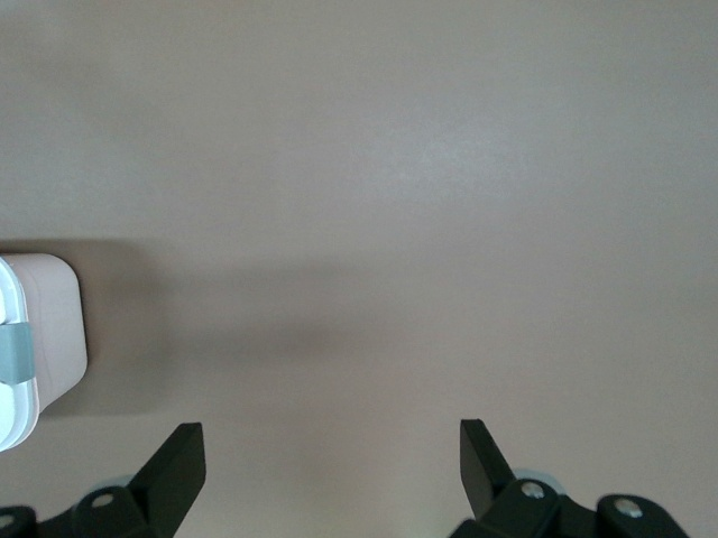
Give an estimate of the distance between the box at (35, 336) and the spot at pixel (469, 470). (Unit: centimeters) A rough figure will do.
Close to 54cm.
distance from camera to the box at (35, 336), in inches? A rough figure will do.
It's roughly 19in from the lens.
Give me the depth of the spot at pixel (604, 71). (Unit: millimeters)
It's about 549mm away.
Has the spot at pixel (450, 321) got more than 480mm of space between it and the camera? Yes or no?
yes
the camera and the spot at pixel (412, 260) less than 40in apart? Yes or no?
yes
